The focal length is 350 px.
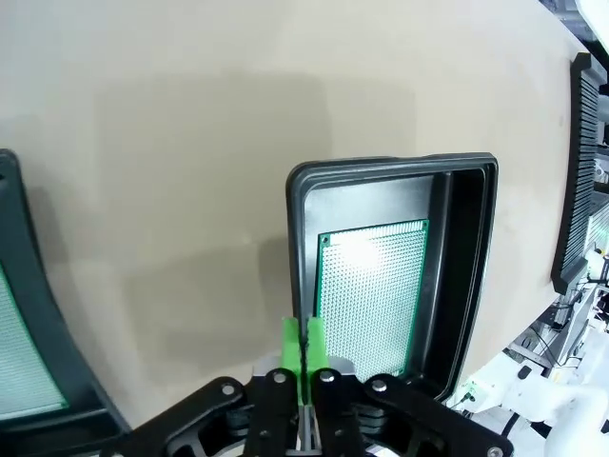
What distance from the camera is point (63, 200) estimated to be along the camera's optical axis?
153mm

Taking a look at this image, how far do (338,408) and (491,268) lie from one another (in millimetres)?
392

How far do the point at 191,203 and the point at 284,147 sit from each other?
0.068 metres

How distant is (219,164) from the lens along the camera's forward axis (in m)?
0.195

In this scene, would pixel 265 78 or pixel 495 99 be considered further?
pixel 495 99

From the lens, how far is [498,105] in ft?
1.074

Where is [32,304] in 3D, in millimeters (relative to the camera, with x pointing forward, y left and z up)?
(151, 157, -41)

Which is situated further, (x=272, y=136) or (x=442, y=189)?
(x=272, y=136)

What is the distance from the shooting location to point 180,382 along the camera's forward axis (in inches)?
8.61

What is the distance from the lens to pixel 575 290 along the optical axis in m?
1.343

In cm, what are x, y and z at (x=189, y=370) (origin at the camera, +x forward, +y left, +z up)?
(22.0, 8.1, -9.7)

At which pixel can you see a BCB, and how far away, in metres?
(371,296), 0.174 metres

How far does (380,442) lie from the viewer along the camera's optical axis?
0.094 m

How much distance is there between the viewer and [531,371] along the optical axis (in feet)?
2.171

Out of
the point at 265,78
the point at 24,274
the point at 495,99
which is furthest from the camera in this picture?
the point at 495,99

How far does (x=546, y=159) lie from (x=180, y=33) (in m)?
0.524

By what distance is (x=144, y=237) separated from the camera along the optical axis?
0.600 ft

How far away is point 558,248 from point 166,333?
692 millimetres
